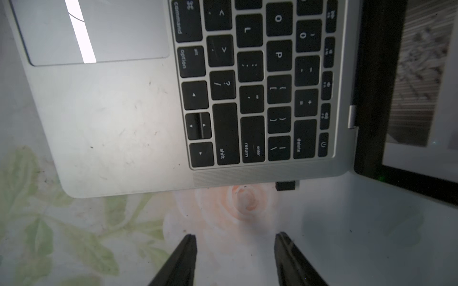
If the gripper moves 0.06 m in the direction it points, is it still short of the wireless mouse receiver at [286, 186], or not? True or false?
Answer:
False.
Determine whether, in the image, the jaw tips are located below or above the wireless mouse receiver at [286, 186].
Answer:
The jaw tips appear below the wireless mouse receiver at [286, 186] in the image.
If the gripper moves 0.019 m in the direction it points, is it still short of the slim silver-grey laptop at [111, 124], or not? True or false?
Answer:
True.
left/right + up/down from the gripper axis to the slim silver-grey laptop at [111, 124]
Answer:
Aligning the claw with the slim silver-grey laptop at [111, 124] in the end effector's frame takes 8.3 cm to the left and 5.2 cm up.
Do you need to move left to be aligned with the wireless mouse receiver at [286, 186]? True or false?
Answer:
False.
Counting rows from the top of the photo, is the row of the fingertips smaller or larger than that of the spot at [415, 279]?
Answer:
The row number is smaller for the fingertips.
